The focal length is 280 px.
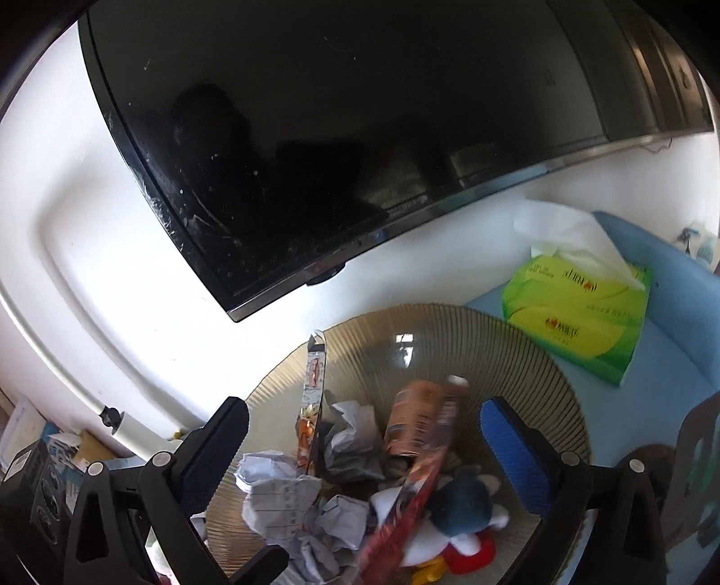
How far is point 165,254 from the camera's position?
21.7 cm

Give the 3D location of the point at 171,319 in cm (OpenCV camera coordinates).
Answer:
(-20.9, 1.1, 25.3)

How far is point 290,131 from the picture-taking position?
11.0cm

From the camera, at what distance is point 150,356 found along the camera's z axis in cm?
27.1

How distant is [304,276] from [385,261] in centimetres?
13.8

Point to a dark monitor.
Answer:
(360, 135)

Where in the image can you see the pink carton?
[414, 417]

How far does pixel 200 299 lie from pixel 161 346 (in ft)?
0.307

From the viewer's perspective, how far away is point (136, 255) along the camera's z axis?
0.676 feet

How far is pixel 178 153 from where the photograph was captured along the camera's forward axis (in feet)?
0.337

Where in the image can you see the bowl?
[517, 341]

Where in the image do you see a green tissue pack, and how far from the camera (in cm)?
(580,311), 18.0 cm

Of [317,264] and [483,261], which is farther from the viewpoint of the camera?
[483,261]

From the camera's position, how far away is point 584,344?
0.168 meters

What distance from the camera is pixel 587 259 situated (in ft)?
0.567

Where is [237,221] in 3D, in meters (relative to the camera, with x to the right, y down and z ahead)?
(-0.063, -0.045, 0.127)

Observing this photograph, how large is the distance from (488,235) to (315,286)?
190 millimetres

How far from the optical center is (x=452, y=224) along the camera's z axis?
0.849 feet

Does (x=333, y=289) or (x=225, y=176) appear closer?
(x=225, y=176)

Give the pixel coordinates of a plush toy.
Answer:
(462,507)

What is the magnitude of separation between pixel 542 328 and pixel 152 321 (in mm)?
394
